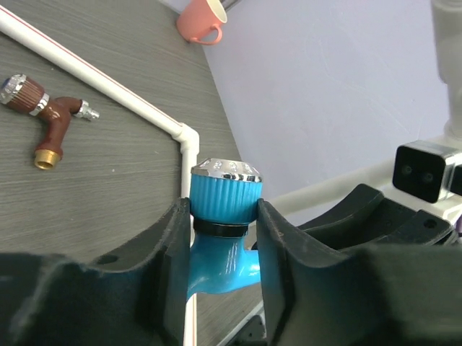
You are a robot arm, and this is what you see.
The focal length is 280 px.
Q1. Would you disagree or agree with calling it a mistake to say the copper faucet at (22, 93) is right of the gripper from the camera's view?
A1. agree

Q2. A lid slides in horizontally and hides the bright blue faucet at (227, 187) only after hiding the copper faucet at (22, 93). From which side of the image does it enter: right or left?
A2. left

Q3. Is `depth(the copper faucet at (22, 93)) - depth(the bright blue faucet at (227, 187))` negative or positive?
A3. positive

